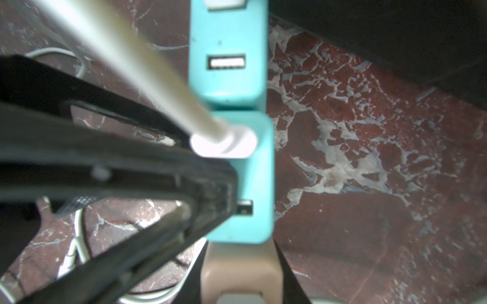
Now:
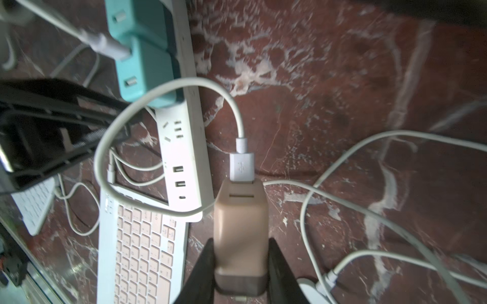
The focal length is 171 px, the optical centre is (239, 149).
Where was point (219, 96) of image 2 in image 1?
[295, 188]
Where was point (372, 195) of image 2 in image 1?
out of view
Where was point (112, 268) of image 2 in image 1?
out of view
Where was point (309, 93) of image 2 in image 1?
[432, 215]
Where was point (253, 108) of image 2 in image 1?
[347, 216]
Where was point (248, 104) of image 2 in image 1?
[340, 209]
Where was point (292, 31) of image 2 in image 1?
[415, 129]
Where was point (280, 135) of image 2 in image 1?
[384, 262]
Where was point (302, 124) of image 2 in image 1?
[418, 254]
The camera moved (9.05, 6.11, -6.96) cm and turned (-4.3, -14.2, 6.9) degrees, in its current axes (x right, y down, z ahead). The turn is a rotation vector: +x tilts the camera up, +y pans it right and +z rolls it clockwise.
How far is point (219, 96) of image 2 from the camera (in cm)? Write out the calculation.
Same point in image 1: (295, 188)
Lens distortion: small
Corrected for the turn = (295, 188) rotated by (4.3, 14.2, -6.9) degrees = (350, 168)
Parallax in x = 350 − 219 = 131 px
Pixels from centre = 350 − 239 = 111 px
Depth = (focal length × move right − pixels from centre × move ahead) ÷ parallax = (171 × 9.05 − 111 × (-6.96)) ÷ 131 = (1547.55 − (-772.56)) ÷ 131 = 2320.11 ÷ 131 = 17.7 cm
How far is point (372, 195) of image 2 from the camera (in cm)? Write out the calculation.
Same point in image 1: out of view, so can't triangulate
Depth ≈ 13.7 cm
